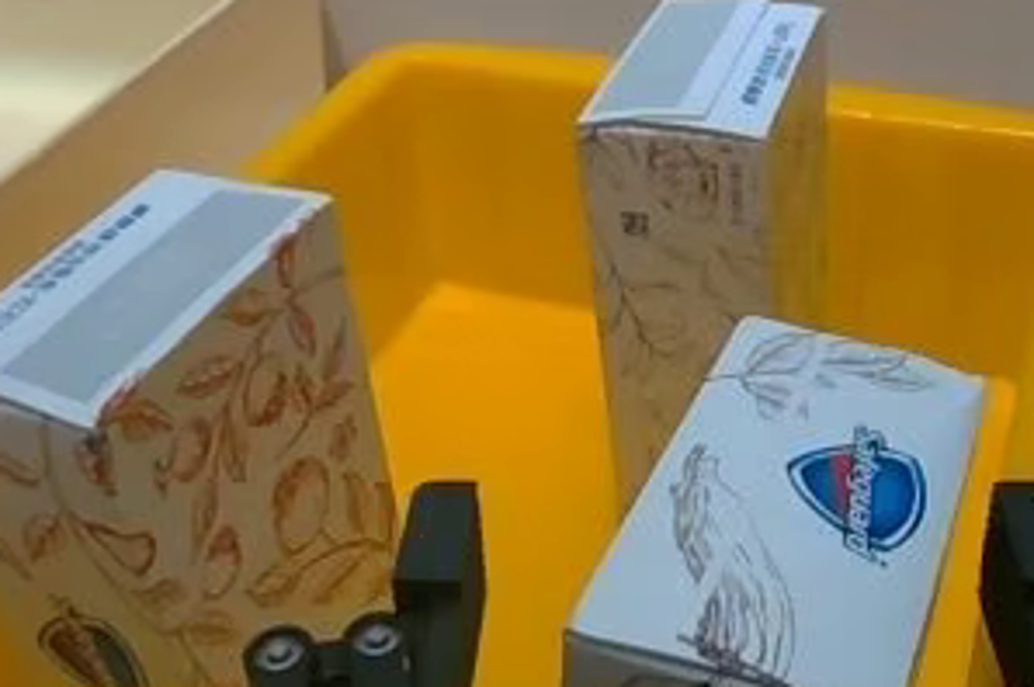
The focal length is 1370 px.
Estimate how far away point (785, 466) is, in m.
0.16
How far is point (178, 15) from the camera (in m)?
0.46
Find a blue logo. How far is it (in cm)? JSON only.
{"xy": [862, 487], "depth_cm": 15.7}
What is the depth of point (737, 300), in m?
0.25
